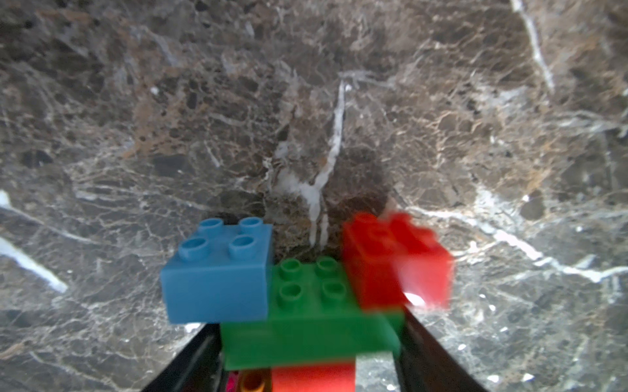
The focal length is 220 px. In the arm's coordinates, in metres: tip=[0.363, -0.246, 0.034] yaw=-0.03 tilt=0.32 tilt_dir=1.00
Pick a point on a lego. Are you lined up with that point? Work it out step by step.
Lego: pixel (305, 305)
Going straight down, the gripper lands at: (308, 314)
Gap right in the picture ≈ -0.003 m
Gap up in the picture ≈ 0.016 m
Picture right, in the arm's axes = (cos(yaw), sin(yaw)) = (cos(-0.03), sin(-0.03)) = (1.000, -0.030)
Picture up, in the arm's axes = (-sin(yaw), cos(yaw)) = (0.030, 1.000)
Move = gap right × picture right + gap up × picture up = -0.003 × (1.000, -0.030) + 0.016 × (0.030, 1.000) = (-0.003, 0.016) m
New position = tip + move = (0.363, -0.246) + (-0.003, 0.016) = (0.360, -0.230) m
Distance to move = √((-0.003)² + 0.016²) = 0.016 m
Lined up (within 0.02 m)? 0.016 < 0.02, so yes
